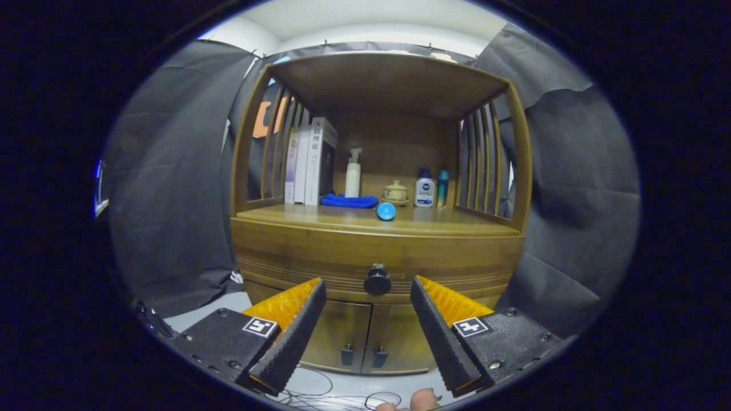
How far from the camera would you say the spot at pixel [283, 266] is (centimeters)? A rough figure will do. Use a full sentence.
The distance between the lens and the spot at pixel [283, 266] is 26 centimeters.
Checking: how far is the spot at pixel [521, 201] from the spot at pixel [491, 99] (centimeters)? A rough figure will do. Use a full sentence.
The Euclidean distance from the spot at pixel [521, 201] to the spot at pixel [491, 99] measures 32 centimeters.
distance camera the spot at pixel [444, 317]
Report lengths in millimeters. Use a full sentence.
The distance between the lens and the spot at pixel [444, 317] is 85 millimeters.
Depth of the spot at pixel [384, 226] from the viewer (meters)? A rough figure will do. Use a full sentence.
Relative to the camera, the spot at pixel [384, 226] sits at a depth of 0.27 meters.
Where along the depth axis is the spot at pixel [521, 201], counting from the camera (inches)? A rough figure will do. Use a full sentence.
From where the picture was taken, the spot at pixel [521, 201] is about 10 inches away.
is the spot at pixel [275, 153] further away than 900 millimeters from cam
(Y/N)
N.
